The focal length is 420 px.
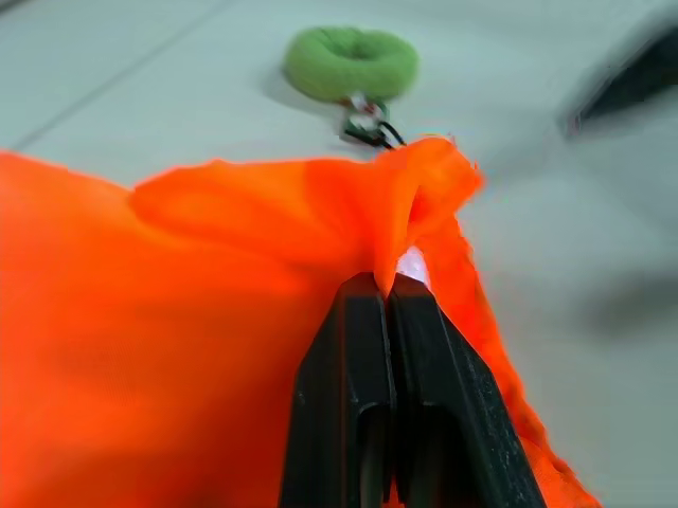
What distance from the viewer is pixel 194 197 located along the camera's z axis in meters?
0.14

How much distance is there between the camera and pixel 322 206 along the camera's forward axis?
0.12m

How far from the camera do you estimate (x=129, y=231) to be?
140 mm

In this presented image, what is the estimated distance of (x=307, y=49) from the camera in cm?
23.3

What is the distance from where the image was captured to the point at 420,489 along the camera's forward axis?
0.204ft

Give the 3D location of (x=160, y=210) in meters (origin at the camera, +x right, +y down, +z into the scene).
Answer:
(-0.060, -0.015, 0.142)

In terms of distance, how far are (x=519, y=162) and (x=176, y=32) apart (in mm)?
241

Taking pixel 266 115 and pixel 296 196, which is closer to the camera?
pixel 296 196

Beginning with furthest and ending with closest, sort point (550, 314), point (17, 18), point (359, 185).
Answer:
point (17, 18) → point (550, 314) → point (359, 185)

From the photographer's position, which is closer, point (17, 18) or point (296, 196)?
point (296, 196)

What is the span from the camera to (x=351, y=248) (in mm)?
112

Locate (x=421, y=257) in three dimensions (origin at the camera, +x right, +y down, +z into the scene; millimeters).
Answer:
(24, 1, 120)

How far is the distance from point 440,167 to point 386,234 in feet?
0.10

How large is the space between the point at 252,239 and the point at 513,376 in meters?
0.09

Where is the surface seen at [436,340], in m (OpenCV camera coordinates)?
(0.016, 0.014, 0.068)

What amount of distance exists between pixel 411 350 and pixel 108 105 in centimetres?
24.0

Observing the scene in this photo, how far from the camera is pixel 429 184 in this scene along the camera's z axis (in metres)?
0.11

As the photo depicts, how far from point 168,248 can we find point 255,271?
0.108 ft

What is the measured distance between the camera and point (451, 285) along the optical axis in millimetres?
131

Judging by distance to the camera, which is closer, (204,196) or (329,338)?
(329,338)

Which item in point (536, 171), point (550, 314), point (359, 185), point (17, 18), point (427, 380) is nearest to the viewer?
point (427, 380)

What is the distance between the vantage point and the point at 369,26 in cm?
28.8

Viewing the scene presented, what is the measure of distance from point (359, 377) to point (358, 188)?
0.06 m
